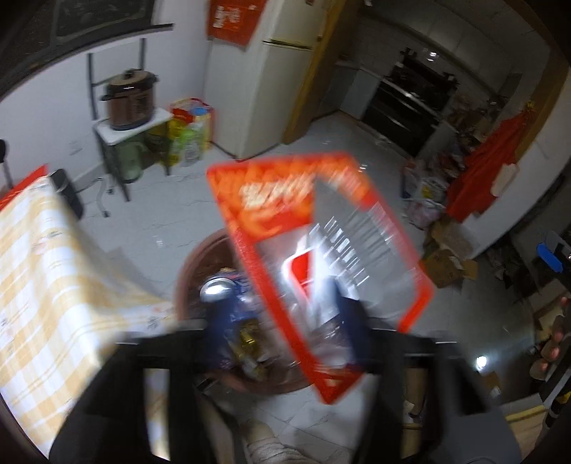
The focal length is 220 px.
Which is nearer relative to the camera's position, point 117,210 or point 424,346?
point 424,346

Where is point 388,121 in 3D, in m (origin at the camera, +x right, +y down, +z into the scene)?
(1.324, -1.384, 2.386)

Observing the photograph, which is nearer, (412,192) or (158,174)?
(158,174)

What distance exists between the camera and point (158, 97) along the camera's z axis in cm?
111.0

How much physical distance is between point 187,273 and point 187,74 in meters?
1.551

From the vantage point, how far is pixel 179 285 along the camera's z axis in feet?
0.838

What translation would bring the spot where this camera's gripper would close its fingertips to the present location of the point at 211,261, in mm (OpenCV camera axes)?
(-113, 15, 186)

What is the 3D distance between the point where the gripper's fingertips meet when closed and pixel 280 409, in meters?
0.922

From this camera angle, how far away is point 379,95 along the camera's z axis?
2214 millimetres

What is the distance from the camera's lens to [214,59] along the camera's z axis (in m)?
1.047

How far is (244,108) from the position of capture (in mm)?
1175

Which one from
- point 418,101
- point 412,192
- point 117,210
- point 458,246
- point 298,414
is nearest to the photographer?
point 298,414

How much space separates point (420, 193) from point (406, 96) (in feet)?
4.747

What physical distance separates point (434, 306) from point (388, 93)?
2.423m

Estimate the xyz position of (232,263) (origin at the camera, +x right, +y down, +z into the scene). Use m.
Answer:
(-0.092, 0.060, 0.366)

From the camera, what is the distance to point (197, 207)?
1.180 meters

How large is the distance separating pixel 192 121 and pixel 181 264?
0.907 m

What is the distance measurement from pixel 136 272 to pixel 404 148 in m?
3.073

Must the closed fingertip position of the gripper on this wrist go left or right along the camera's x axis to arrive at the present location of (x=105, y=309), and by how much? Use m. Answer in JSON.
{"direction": "left", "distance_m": 0.201}

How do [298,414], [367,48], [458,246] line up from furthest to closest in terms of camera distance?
[367,48] > [458,246] > [298,414]

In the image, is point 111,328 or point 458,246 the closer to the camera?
point 111,328

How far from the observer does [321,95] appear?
5.398ft

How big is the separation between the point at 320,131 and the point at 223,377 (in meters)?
2.337

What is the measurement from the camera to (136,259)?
89.4 cm

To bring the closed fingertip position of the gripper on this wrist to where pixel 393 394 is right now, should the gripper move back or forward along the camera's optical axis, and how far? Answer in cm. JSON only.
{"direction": "back", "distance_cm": 8.5}

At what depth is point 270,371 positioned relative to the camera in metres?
0.261

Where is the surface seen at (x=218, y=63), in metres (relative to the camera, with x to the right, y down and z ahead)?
(-0.422, -1.044, 1.051)
